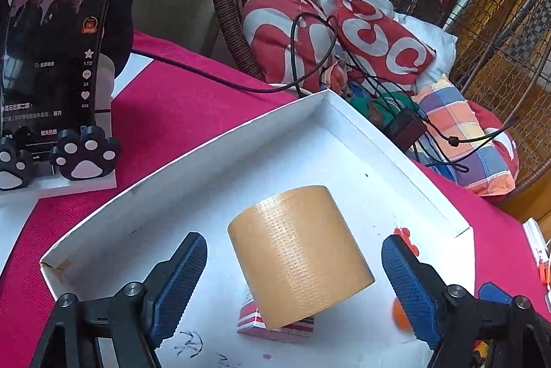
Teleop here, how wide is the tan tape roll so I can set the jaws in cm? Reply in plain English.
I'd say 4.8 cm.
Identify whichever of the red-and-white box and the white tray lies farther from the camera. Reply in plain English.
The white tray.
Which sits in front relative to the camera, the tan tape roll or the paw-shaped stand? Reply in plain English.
The tan tape roll, it seems.
